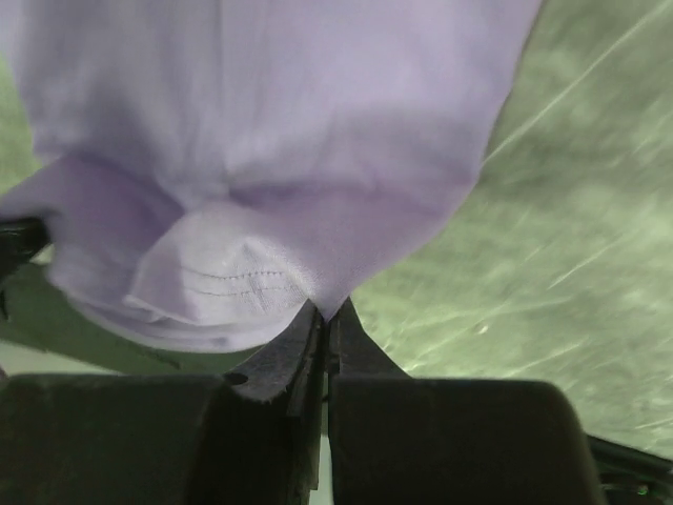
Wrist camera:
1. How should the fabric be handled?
Grip it gently and avoid snagging it
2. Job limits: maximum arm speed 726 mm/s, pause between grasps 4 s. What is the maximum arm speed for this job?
The maximum arm speed is 726 mm/s.
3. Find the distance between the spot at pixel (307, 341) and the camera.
The distance from the camera to the spot at pixel (307, 341) comes out to 9.7 cm.
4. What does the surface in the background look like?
Greenish, with pale streaks
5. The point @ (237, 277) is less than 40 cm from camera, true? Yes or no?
yes
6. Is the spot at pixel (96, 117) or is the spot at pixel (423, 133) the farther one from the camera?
Of the spot at pixel (96, 117) and the spot at pixel (423, 133), the one with the larger depth is the spot at pixel (96, 117).
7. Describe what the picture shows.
A dark two-jawed gripper is pinching a piece of pale purple cloth above a streaky green surface.
